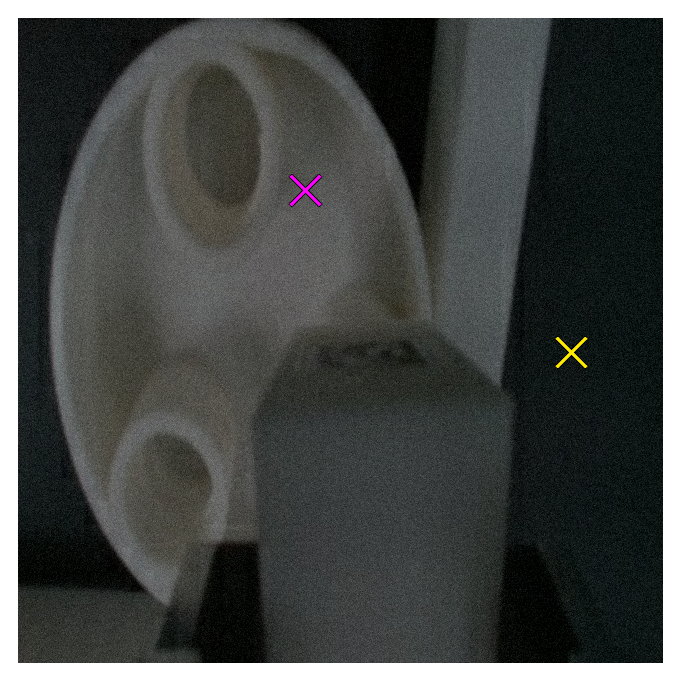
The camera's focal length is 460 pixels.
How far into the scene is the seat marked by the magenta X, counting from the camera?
13.8 cm

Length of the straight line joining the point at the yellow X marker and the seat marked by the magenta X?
10.2 cm

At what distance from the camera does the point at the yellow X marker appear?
16.5 cm

